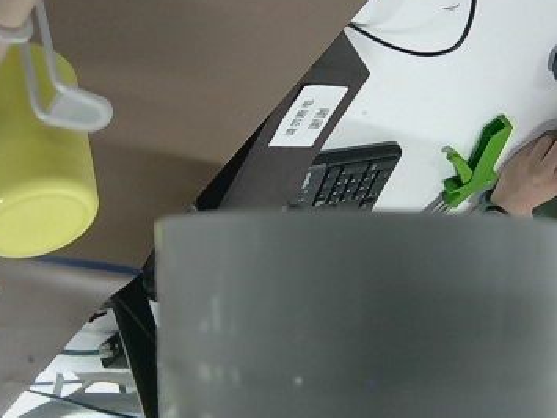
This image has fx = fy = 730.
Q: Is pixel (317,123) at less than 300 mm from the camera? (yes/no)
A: No
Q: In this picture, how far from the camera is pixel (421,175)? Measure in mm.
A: 968 mm
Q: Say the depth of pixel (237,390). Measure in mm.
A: 89 mm
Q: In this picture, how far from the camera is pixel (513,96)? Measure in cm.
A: 89.4 cm
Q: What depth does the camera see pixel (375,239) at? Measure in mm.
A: 82 mm
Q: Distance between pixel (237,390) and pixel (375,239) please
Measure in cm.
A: 2.5 cm
